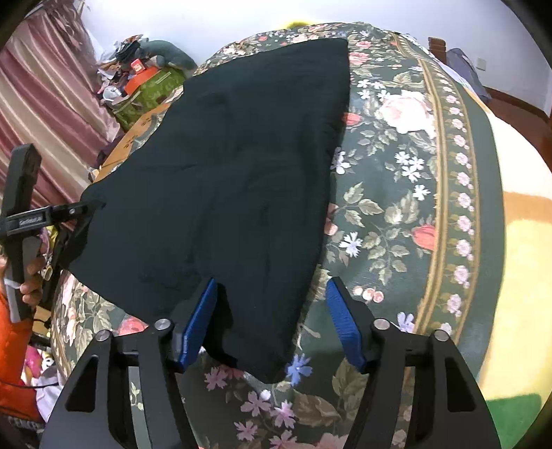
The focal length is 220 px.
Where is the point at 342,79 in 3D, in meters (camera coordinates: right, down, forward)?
(0.072, -0.153, 0.184)

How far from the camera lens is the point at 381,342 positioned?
0.207 ft

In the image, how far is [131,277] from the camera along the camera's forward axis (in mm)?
126

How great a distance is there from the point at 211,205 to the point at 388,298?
127 millimetres

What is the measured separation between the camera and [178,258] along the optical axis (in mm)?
125

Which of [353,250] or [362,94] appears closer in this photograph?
[353,250]

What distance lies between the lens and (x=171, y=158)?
179 millimetres

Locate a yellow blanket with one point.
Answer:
(521, 260)

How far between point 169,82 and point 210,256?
177.0cm

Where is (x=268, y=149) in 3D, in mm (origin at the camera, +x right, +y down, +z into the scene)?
(-6, -59, 162)

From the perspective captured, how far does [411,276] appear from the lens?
4.47 inches

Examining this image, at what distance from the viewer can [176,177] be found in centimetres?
16.4

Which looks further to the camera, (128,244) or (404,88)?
(404,88)

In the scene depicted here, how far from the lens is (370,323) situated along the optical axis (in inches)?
2.91

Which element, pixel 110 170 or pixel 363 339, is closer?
pixel 363 339

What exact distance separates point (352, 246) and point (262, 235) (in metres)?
0.057

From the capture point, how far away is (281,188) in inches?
5.30

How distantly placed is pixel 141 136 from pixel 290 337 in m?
0.630
